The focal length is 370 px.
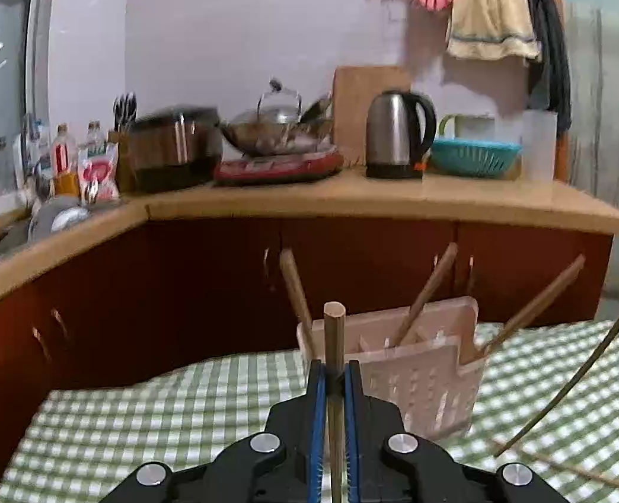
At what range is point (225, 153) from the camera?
1.147 m

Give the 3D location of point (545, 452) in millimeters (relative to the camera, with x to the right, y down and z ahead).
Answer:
(259, 219, 296)

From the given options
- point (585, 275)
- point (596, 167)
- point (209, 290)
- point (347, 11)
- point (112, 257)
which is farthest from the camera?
point (596, 167)

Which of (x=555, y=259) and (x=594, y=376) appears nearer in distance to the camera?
(x=594, y=376)

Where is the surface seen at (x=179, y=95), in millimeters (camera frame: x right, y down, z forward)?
(-532, -638, 1327)

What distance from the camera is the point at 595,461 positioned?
0.261m

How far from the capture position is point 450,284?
0.715m

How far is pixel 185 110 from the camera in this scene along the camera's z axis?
92.8 cm

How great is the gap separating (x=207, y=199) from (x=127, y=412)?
1.671ft

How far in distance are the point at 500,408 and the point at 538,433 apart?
0.209 feet

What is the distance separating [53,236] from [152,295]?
32.3 centimetres

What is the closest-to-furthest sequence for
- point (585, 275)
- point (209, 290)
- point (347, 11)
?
point (585, 275) → point (209, 290) → point (347, 11)

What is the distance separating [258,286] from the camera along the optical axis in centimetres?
83.8

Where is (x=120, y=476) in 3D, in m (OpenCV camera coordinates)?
(-0.219, 0.244, 0.312)

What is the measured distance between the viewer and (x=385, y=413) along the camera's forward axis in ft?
0.294

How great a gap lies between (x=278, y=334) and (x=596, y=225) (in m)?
0.759

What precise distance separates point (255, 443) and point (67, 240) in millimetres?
706

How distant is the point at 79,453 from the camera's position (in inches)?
13.28

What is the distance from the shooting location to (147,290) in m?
0.863

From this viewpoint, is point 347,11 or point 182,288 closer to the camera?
point 182,288

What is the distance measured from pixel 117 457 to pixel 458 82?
1.293 m

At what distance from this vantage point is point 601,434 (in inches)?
11.55

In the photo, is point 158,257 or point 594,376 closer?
point 594,376
